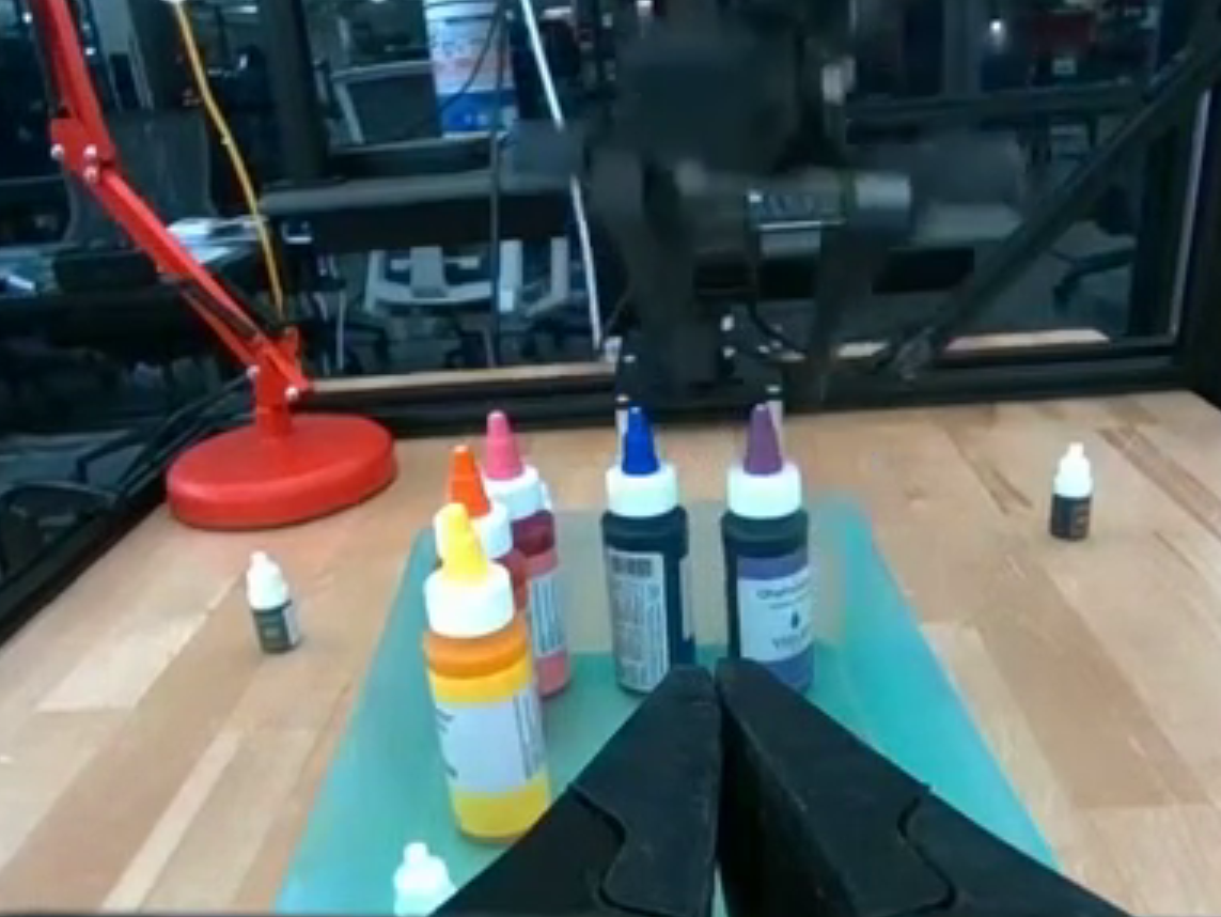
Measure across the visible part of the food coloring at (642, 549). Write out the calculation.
Physical size ≈ 3.4 cm
Opposite edges: (605, 551), (688, 547)
Size in pixels = sqrt((688 - 605)^2 + (551 - 547)^2) = 83 px
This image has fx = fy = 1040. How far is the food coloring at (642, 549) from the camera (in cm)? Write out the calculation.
Distance from the camera = focal length * physical size / size in pixels = 1040 * 3.4 / 83 = 42.6 cm
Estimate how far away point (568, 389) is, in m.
0.776
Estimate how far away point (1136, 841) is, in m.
0.334
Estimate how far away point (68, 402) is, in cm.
263.6
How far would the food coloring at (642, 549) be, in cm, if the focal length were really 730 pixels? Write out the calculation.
Distance from the camera = focal length * physical size / size in pixels = 730 * 3.4 / 83 = 29.9 cm
